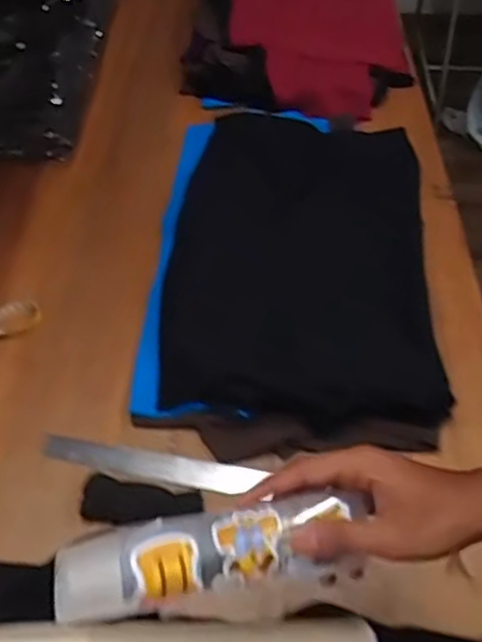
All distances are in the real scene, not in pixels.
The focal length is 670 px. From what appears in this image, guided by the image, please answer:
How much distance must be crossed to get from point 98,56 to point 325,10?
456 mm

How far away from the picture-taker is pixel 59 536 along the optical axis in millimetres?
735

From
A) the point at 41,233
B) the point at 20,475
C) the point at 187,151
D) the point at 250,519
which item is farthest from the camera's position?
the point at 187,151

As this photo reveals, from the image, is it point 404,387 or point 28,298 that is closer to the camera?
point 404,387

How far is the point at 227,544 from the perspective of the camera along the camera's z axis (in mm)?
430

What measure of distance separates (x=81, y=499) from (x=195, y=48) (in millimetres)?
763

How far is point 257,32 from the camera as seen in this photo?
1263mm

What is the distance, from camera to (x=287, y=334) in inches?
33.48

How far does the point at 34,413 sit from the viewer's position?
82.0cm

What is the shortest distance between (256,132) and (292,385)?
464mm

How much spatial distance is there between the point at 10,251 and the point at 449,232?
63.4 centimetres

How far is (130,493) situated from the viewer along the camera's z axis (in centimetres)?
75.1

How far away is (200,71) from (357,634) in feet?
3.01

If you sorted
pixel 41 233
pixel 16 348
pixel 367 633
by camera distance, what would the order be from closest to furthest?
pixel 367 633, pixel 16 348, pixel 41 233

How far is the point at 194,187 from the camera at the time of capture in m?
0.99

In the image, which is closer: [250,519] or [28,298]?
[250,519]

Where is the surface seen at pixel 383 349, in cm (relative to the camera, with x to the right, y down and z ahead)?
(18.0, 3.4, 84.6)

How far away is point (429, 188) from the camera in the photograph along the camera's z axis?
1042 millimetres

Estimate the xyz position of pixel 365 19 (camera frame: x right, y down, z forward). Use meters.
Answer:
(0.249, -0.606, 1.279)

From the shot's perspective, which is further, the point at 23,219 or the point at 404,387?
the point at 23,219

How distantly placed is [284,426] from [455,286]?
32.2 cm

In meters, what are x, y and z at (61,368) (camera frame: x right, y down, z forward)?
(-0.222, 0.056, 0.857)

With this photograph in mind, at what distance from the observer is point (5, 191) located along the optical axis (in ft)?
3.27
